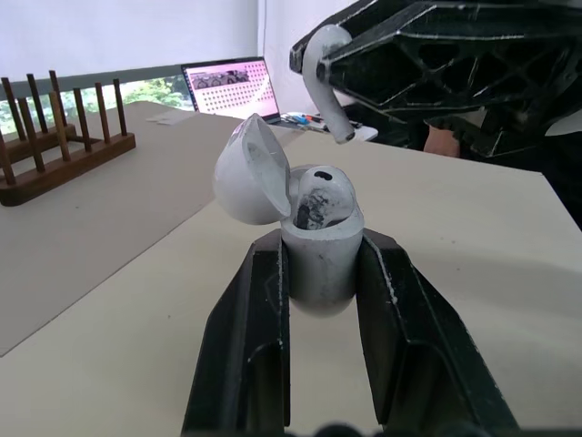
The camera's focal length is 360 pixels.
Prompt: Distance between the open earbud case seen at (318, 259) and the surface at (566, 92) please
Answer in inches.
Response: 3.7 in.

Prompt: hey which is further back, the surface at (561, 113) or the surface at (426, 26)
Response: The surface at (561, 113).

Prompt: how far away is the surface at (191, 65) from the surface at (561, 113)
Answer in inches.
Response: 38.6 in.

